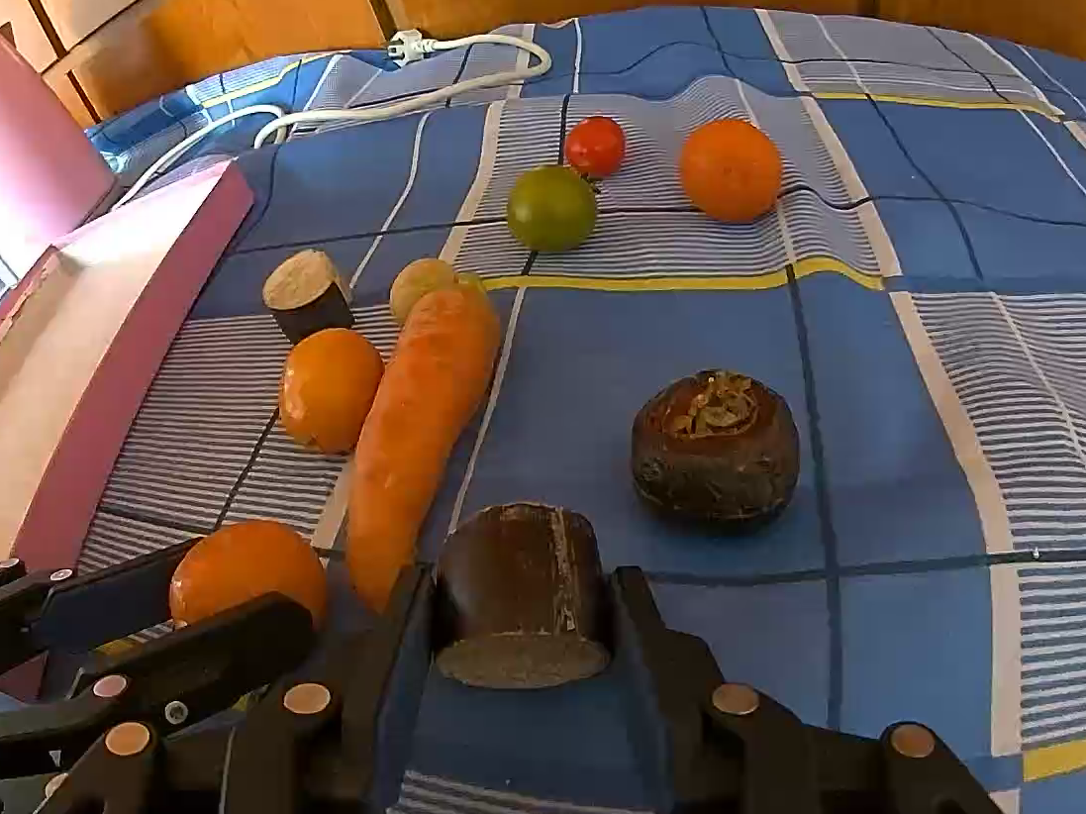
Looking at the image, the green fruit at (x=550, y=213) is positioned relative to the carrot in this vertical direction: up.
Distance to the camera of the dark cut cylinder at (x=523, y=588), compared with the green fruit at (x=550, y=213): closer.
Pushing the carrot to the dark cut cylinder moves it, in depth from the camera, closer
